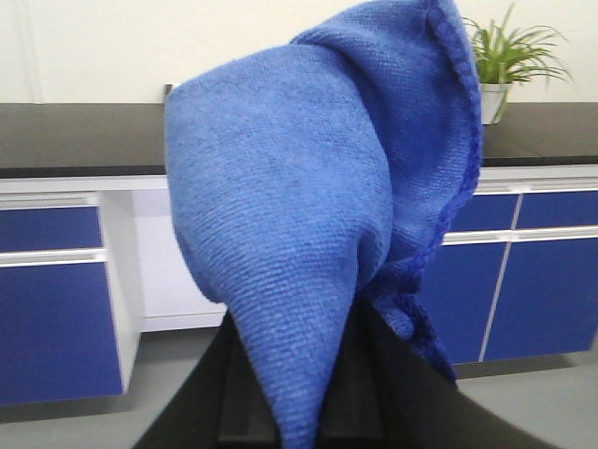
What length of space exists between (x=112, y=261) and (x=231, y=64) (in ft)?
3.876

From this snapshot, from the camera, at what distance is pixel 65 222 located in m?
1.084

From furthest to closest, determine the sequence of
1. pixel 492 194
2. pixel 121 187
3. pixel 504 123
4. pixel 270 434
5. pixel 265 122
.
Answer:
pixel 504 123
pixel 492 194
pixel 121 187
pixel 265 122
pixel 270 434

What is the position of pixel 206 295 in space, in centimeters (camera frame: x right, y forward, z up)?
(-2.0, 10.2, -1.9)

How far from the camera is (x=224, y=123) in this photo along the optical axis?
0.106 m

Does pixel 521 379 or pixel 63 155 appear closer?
pixel 63 155

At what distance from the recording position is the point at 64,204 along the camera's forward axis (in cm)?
106.8

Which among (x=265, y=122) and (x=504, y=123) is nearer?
(x=265, y=122)

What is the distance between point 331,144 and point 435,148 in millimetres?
31

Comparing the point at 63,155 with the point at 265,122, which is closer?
the point at 265,122

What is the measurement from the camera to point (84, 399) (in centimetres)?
138.3

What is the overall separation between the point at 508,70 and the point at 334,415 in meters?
1.630

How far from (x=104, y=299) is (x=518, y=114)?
4.861ft

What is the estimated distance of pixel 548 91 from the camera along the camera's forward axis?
6.009ft

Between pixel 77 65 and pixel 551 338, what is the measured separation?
1810 millimetres

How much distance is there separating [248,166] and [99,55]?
1.700 metres

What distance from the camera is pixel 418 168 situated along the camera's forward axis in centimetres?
12.3

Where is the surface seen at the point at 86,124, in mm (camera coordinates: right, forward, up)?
(-623, 1368, 248)

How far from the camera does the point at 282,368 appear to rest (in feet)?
0.258

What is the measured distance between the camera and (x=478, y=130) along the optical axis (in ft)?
0.391

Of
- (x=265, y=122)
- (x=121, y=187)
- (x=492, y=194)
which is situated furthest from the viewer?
(x=492, y=194)

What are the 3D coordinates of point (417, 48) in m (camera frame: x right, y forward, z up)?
(0.030, 0.117, 0.040)

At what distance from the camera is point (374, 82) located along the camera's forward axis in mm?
112
